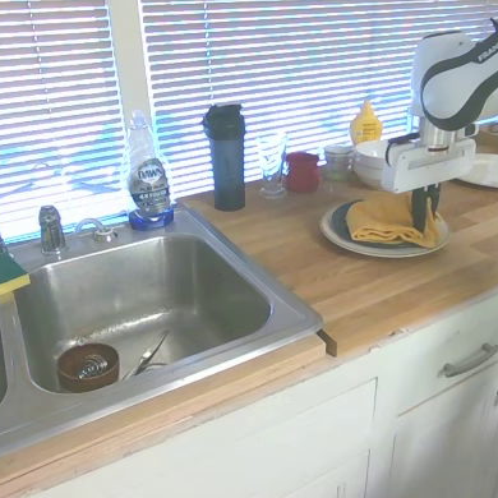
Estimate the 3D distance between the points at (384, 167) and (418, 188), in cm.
8.8
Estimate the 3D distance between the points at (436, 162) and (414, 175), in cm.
5.2
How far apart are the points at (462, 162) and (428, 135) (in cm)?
12.3
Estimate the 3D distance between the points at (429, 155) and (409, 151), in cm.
5.4
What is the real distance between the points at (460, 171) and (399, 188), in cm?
14.9
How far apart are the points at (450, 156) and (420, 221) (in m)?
0.129
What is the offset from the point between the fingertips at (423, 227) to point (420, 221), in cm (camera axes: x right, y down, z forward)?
-0.9, -1.2, -1.3
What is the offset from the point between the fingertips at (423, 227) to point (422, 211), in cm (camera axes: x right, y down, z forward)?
-1.2, -3.1, -2.8
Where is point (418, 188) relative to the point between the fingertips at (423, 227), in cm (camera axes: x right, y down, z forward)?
-2.5, -7.2, -4.8
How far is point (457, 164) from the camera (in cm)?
91.5
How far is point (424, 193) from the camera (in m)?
0.908
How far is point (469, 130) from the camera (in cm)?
88.0
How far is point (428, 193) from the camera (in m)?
0.913
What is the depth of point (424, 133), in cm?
84.6
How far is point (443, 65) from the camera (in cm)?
70.8
